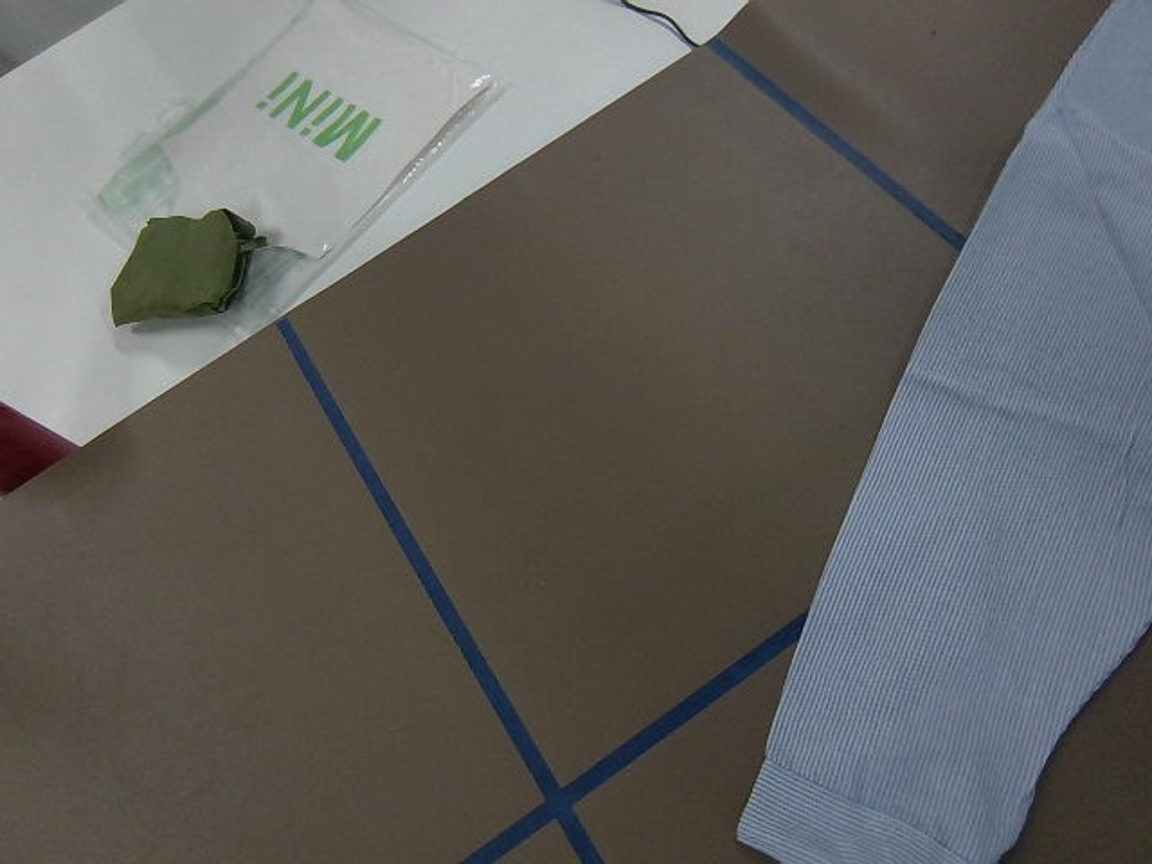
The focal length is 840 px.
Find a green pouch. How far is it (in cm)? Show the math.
Position in the image: (180, 270)
Opposite edges: (119, 274), (251, 257)
Apparent span = sqrt((251 - 119)^2 + (274 - 257)^2) = 133 px
Physical span ≈ 12.5 cm
Distance = focal length * physical span / apparent span = 840 * 12.5 / 133 = 78.9 cm
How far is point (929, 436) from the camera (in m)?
0.487
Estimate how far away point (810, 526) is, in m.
0.481
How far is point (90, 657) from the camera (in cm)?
53.6
